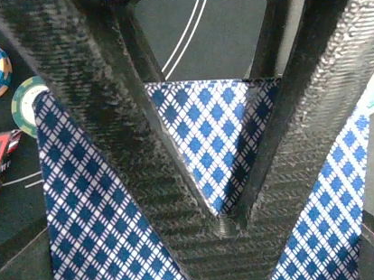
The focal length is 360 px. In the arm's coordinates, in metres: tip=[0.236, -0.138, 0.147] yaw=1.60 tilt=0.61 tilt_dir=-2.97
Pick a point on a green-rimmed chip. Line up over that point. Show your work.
Green-rimmed chip: pixel (27, 120)
Going straight down, the gripper lands at: (209, 219)
Error right in the image ≈ -0.132 m
Error up in the image ≈ 0.038 m
Image right, in the arm's axes = (cos(yaw), sin(yaw)) = (cos(1.60), sin(1.60)) = (-0.029, 1.000)
Image up, in the arm's axes = (-sin(yaw), cos(yaw)) = (-1.000, -0.029)
Move = error right × image right + error up × image up = -0.132 × (-0.029, 1.000) + 0.038 × (-1.000, -0.029) = (-0.034, -0.133) m
New position = tip + move = (0.236, -0.138) + (-0.034, -0.133) = (0.202, -0.271) m
Length of the move = √((-0.034)² + (-0.133)²) = 0.137 m
Lined up before the move (within 0.02 m)? 0.137 ≥ 0.02, so no
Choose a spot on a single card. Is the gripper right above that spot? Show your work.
Single card: pixel (98, 239)
Going straight down, the gripper lands at: (209, 219)
Error right in the image ≈ -0.019 m
Error up in the image ≈ 0.001 m
Image right, in the arm's axes = (cos(yaw), sin(yaw)) = (cos(1.60), sin(1.60)) = (-0.029, 1.000)
Image up, in the arm's axes = (-sin(yaw), cos(yaw)) = (-1.000, -0.029)
Move = error right × image right + error up × image up = -0.019 × (-0.029, 1.000) + 0.001 × (-1.000, -0.029) = (0.000, -0.019) m
New position = tip + move = (0.236, -0.138) + (0.000, -0.019) = (0.236, -0.157) m
Length of the move = √(0.000² + (-0.019)²) = 0.019 m
Lined up (within 0.02 m)? 0.019 < 0.02, so yes
